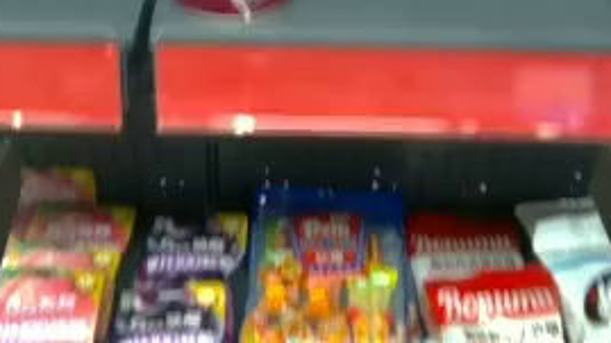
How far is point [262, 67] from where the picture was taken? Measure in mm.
366 millimetres
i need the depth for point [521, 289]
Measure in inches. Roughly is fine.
29 inches
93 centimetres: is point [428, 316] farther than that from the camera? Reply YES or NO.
NO
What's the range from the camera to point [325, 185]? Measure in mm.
827 millimetres
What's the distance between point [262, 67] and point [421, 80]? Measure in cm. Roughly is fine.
8 centimetres
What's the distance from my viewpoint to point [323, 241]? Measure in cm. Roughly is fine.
77 centimetres
